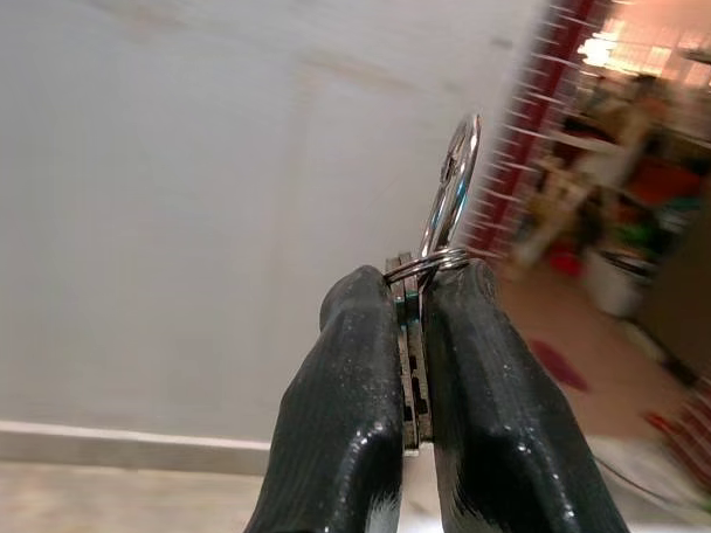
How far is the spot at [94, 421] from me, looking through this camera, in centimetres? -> I'd estimate 83.7 centimetres.
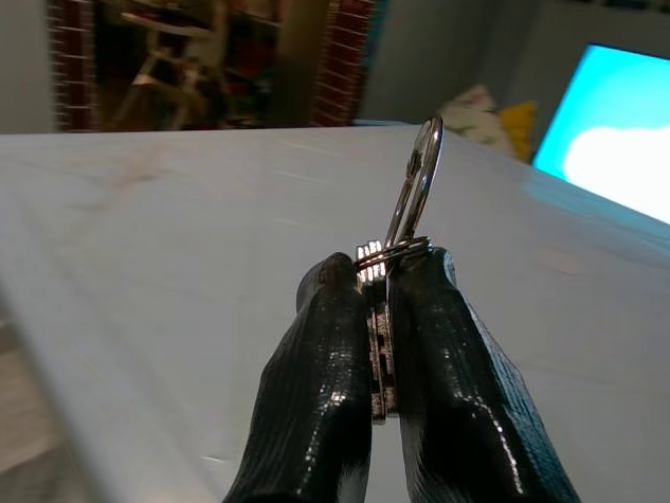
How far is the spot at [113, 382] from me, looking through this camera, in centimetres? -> I'd estimate 16.5 centimetres.
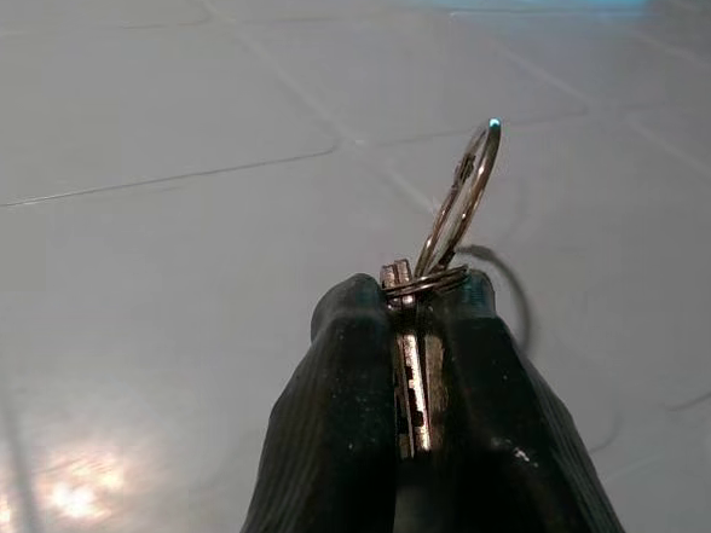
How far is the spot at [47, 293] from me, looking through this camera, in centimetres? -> I'd estimate 10.8 centimetres.
